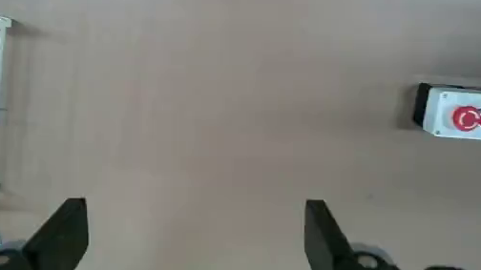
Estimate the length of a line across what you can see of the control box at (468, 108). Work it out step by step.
True size: about 7.6 cm
Endpoints: (466, 139), (470, 88)
Apparent size = sqrt((470 - 466)^2 + (139 - 88)^2) = 51 px
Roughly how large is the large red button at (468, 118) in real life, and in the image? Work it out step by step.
True size: about 3.7 cm
Endpoints: (452, 118), (479, 118)
Apparent size = 479 - 452 = 27 px
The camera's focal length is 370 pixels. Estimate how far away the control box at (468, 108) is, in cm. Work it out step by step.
Depth = focal length * true size / apparent size = 370 * 7.6 / 51 = 55.1 cm
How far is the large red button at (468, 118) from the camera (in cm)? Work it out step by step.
Depth = focal length * true size / apparent size = 370 * 3.7 / 27 = 50.7 cm
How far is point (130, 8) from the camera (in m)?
0.60
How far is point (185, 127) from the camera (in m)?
0.64
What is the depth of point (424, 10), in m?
0.59
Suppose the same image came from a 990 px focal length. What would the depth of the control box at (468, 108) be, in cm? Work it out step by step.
Depth = focal length * true size / apparent size = 990 * 7.6 / 51 = 147.5 cm
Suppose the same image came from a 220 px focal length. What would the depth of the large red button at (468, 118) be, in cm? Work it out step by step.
Depth = focal length * true size / apparent size = 220 * 3.7 / 27 = 30.1 cm
